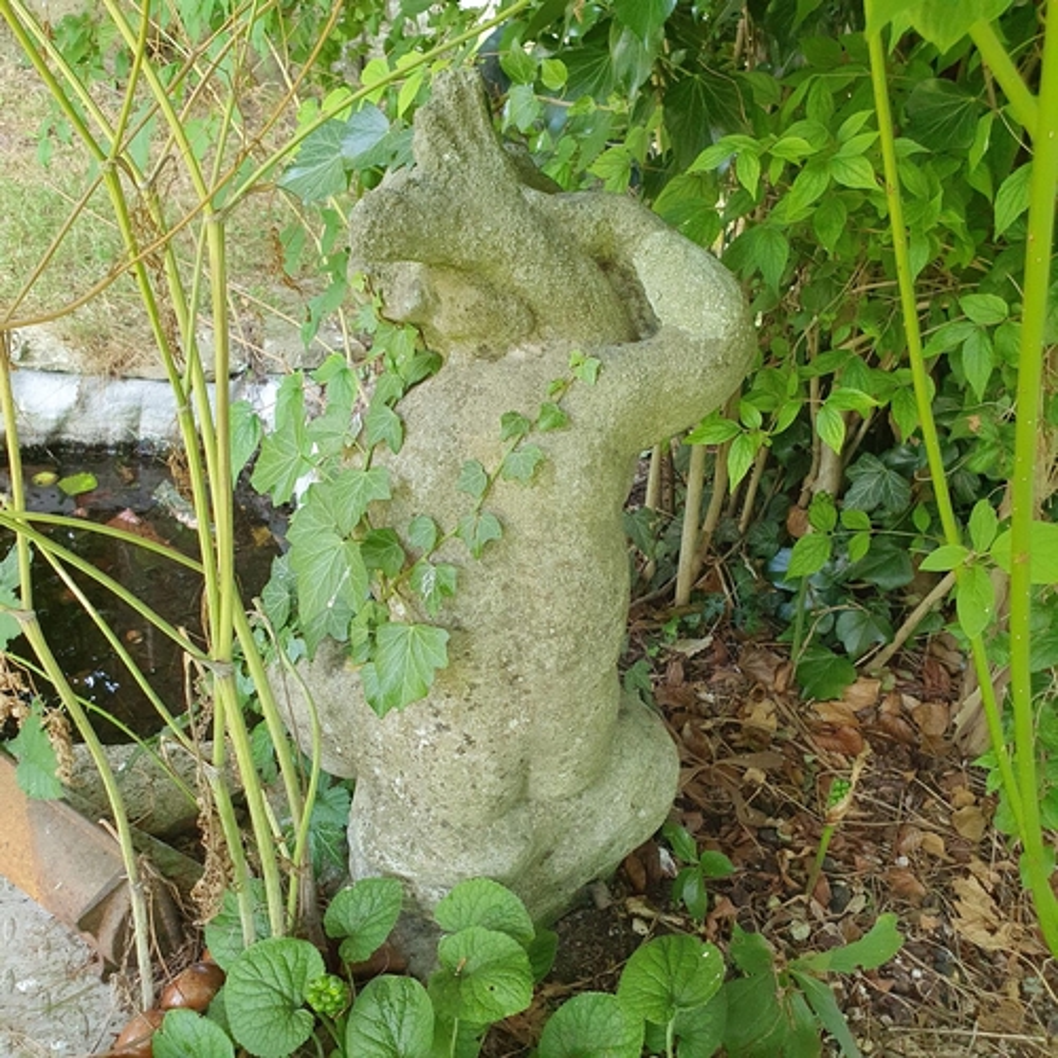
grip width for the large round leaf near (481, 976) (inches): 3
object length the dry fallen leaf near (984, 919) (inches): 3
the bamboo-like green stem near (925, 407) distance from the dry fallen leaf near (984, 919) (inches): 23
